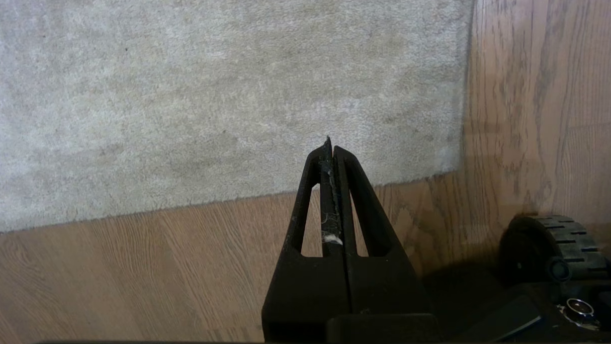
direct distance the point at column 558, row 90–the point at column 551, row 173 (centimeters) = 13
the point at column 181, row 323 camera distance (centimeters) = 63
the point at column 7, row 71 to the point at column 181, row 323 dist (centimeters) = 50
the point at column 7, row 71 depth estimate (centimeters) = 43
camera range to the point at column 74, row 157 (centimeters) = 48
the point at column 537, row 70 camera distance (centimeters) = 43
